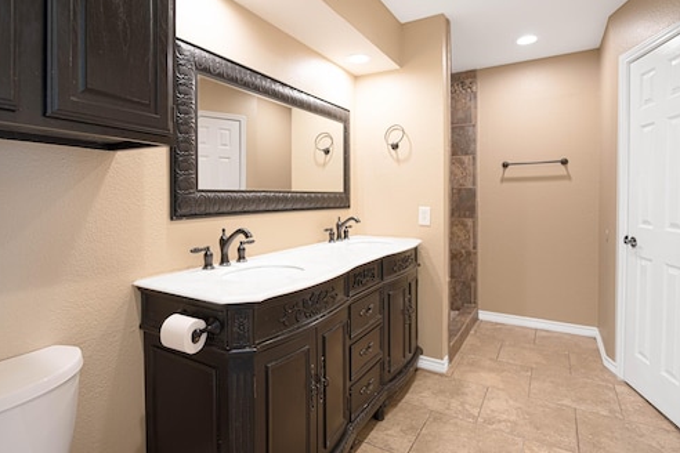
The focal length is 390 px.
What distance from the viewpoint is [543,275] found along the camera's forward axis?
3.90m

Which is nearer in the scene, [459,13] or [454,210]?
[459,13]

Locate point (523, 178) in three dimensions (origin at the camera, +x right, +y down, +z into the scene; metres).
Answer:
(1.74, -0.46, 3.92)

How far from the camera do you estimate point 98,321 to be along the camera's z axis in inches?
50.8

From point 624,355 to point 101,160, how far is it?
3.41 m

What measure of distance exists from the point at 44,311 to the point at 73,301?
0.09 meters

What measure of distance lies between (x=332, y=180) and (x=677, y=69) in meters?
2.04

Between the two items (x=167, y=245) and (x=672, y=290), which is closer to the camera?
(x=167, y=245)

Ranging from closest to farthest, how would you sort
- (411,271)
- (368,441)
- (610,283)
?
(368,441) → (411,271) → (610,283)

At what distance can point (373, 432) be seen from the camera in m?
2.15

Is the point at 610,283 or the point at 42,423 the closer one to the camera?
the point at 42,423

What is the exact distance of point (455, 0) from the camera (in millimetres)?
2626

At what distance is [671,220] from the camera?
7.89 ft

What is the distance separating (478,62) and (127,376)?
3.88 m

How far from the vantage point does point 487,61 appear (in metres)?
3.82

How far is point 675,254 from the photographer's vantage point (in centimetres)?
236

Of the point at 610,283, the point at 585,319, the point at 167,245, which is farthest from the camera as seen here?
the point at 585,319

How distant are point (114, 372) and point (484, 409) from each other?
82.4 inches

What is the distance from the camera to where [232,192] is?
6.13ft

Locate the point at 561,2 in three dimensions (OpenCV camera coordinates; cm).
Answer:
(146, -149, 274)

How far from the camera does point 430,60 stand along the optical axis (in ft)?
9.26

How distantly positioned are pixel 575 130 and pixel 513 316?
1.84 metres

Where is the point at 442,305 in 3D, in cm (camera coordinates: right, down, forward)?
(73, 58, 290)
